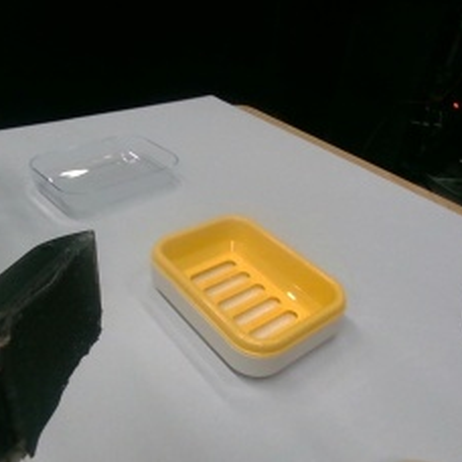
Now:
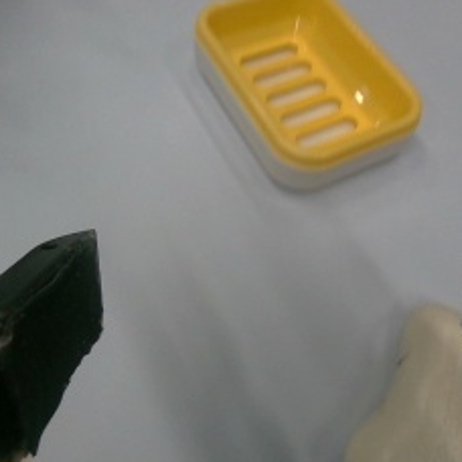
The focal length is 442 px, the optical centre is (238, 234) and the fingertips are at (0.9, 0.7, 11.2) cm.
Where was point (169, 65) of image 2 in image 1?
[130, 291]
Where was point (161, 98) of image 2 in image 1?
[125, 316]
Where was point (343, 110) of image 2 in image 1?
[283, 305]
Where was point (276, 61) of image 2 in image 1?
[220, 274]
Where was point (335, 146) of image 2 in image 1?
[284, 333]
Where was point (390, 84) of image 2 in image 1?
[315, 278]
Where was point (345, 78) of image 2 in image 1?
[278, 280]
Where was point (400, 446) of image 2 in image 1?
out of view
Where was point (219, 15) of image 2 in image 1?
[170, 244]
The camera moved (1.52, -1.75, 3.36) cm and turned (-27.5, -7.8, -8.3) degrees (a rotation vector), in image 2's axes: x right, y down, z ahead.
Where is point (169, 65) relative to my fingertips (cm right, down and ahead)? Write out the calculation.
Same point in image 1: (130, 291)
Lens distortion: small
Without the rotation = (130, 291) rotated by (27.5, 7.8, 8.3) degrees = (197, 61)
Disparity in x = 197 - 169 = 28 px
Pixels from centre = 197 - 238 = -41 px
Depth = (focal length * move right - pixels from centre * move ahead) / disparity = (442 * 1.52 - (-41) * 3.36) / 28 = (671.84 - (-137.76)) / 28 = 809.6 / 28 = 28.9 cm
Right of the camera = (x - centre x) * depth / focal length = (169 - 238) * 28.9 / 442 = -4.5 cm
Down from the camera = (y - centre y) * depth / focal length = (65 - 234) * 28.9 / 442 = -11.0 cm
From the fingertips = (right, down, depth) - fingertips = (-4.5, -11.0, 28.9) - (0.9, 0.7, 11.2) = (-5.4, -11.7, 17.7) cm
Is that point where the fingertips would close? no
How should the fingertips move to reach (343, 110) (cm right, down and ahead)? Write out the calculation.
Same point in image 1: (283, 305)
Lens distortion: small, but there's too little parallax to triangulate reliably
Depth by eye: about 27.1 cm
Right of the camera = (x - centre x) * depth / focal length = (343 - 238) * 27.1 / 442 = 6.4 cm
Down from the camera = (y - centre y) * depth / focal length = (110 - 234) * 27.1 / 442 = -7.6 cm
From the fingertips = (right, down, depth) - fingertips = (6.4, -7.6, 27.1) - (0.9, 0.7, 11.2) = (5.5, -8.3, 15.9) cm
Is that point where the fingertips would close? no
